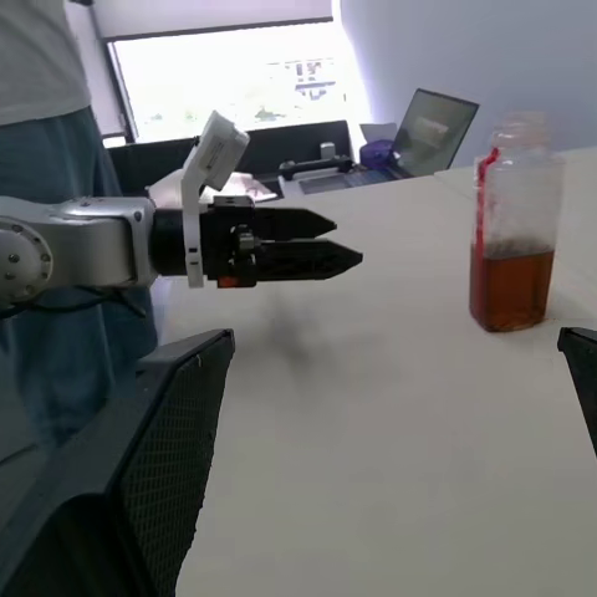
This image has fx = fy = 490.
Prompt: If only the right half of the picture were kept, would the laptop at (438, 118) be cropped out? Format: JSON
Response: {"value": "no"}

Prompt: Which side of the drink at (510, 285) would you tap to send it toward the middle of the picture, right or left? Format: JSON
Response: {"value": "right"}

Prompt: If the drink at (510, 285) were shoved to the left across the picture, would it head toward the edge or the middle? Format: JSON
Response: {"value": "the middle"}

